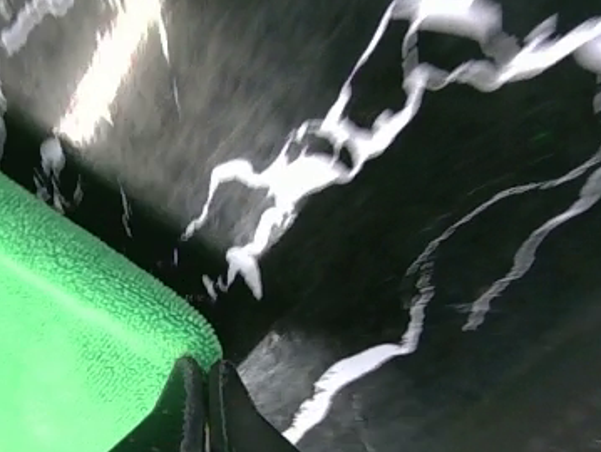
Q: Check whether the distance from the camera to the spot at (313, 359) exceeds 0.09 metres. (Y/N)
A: Y.
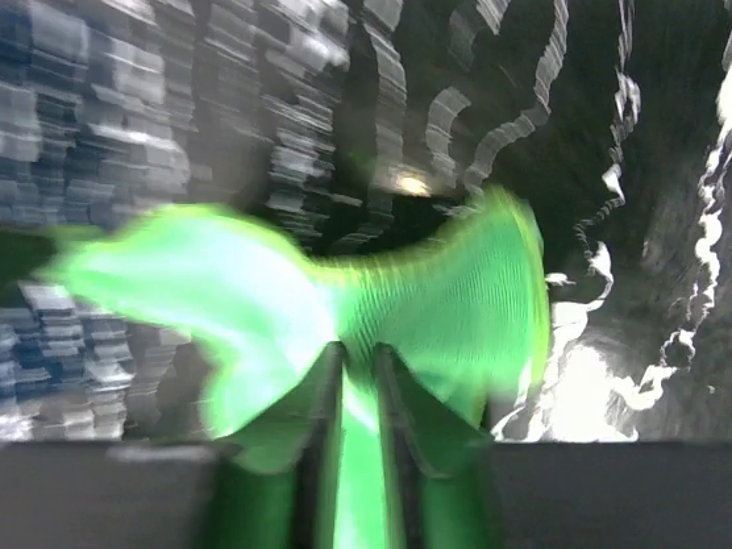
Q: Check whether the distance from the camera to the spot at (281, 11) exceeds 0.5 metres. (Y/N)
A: N.
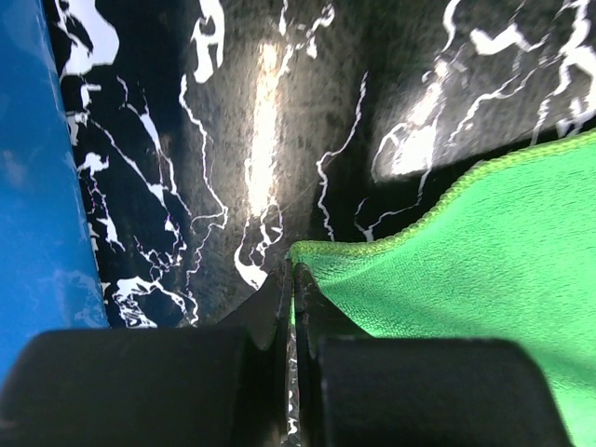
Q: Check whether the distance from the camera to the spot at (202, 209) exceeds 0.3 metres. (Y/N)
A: N.
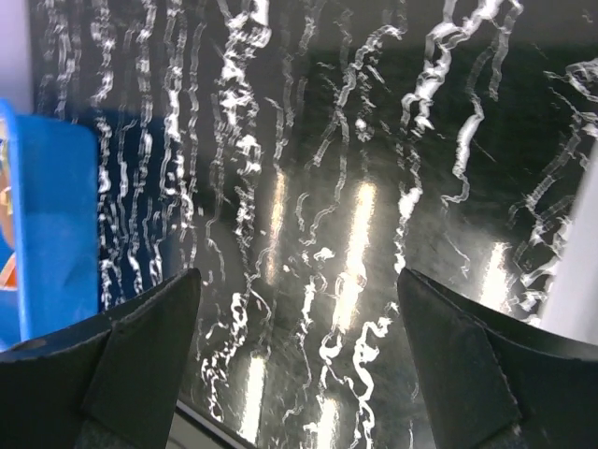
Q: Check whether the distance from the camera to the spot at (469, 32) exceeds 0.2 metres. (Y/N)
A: Y.
